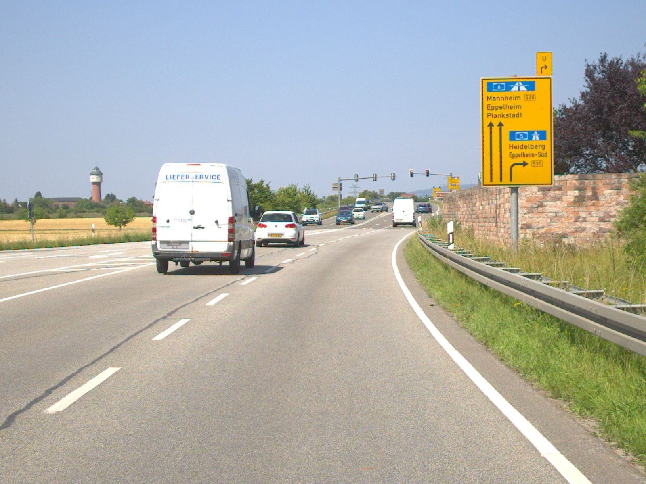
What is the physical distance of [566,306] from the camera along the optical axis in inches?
555

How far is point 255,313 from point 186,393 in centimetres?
889

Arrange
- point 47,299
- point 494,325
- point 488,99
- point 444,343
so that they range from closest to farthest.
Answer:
point 444,343
point 494,325
point 47,299
point 488,99

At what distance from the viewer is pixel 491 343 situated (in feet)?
52.8

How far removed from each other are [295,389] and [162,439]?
2.91m

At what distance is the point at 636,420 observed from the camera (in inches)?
384

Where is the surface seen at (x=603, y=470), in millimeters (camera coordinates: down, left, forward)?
(1358, -1677, 8266)

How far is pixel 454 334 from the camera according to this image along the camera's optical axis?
1747 cm

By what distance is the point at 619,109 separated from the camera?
4575 centimetres

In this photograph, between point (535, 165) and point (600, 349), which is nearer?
point (600, 349)

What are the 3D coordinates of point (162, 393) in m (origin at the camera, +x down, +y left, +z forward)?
(1.27, 1.35, 11.65)

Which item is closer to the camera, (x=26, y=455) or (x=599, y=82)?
(x=26, y=455)

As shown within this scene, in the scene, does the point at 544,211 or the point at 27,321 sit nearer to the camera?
the point at 27,321

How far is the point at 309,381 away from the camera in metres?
12.5

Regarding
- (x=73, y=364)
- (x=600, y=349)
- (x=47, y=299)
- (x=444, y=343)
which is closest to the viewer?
(x=600, y=349)

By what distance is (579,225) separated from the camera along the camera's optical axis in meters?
40.5

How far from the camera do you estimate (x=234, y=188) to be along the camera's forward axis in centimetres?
3136

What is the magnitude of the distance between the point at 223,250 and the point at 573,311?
722 inches

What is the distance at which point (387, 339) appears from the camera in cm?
1672

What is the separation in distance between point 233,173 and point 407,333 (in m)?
14.4

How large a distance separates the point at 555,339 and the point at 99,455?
639cm

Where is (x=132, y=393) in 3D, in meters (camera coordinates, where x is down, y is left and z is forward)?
(1.26, 1.59, 11.55)

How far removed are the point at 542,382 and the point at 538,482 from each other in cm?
458
